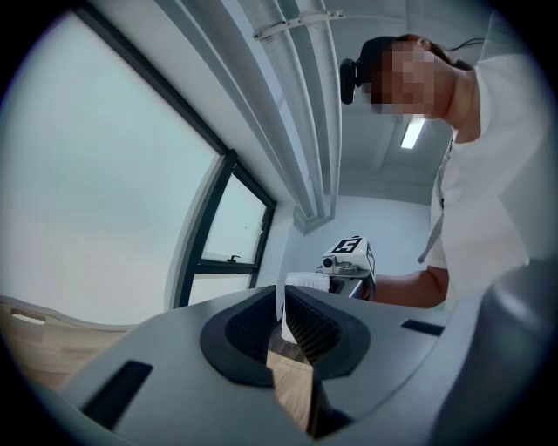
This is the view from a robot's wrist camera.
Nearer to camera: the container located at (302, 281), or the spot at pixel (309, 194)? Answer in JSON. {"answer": "container located at (302, 281)"}
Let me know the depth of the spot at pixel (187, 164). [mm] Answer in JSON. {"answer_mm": 717}
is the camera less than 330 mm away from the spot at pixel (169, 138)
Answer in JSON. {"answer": false}
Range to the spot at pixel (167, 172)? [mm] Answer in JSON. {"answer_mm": 606}
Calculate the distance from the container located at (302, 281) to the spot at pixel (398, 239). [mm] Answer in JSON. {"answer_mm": 2687}
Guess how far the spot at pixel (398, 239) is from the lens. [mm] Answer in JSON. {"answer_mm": 1851}
